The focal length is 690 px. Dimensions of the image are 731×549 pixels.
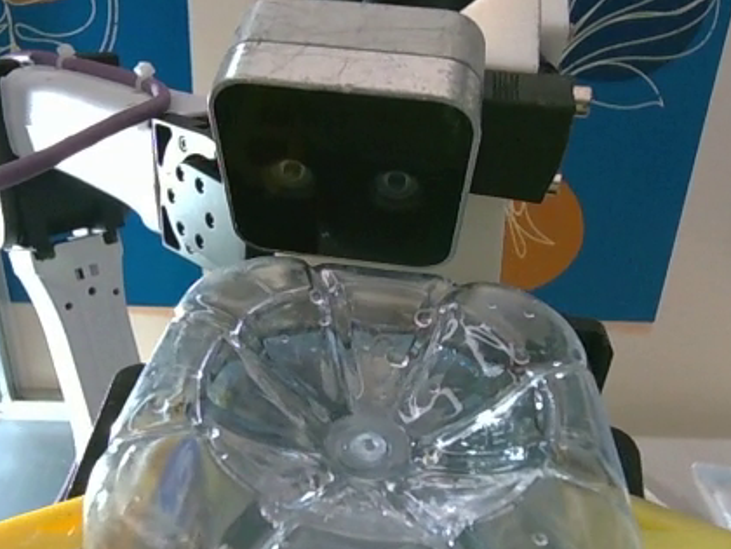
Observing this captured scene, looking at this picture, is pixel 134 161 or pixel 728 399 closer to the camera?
pixel 134 161

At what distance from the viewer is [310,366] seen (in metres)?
0.084

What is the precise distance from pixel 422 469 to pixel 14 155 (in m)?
0.407

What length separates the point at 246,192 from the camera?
0.388 feet

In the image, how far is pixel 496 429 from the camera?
0.256 feet

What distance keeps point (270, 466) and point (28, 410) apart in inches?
33.17

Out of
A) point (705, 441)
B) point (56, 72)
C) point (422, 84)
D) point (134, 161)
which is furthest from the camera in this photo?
point (705, 441)

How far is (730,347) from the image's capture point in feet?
2.778

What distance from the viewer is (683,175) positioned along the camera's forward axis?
74.9cm

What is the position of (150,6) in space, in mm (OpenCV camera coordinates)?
(-210, -262, 660)

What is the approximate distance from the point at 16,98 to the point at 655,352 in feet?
2.458

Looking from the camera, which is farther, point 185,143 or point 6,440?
point 6,440

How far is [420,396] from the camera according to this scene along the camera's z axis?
0.082 meters

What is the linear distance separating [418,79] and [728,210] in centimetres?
77.8

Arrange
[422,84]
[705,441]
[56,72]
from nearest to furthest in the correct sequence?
[422,84]
[56,72]
[705,441]

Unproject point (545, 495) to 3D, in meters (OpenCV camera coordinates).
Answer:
(0.019, 0.023, 0.071)

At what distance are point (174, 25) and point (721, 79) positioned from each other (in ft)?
1.821

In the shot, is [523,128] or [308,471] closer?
[308,471]

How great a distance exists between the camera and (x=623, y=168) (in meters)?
0.743

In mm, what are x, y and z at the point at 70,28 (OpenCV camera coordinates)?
(-292, -243, 666)

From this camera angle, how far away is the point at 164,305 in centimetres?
79.3

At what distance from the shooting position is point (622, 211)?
2.507ft
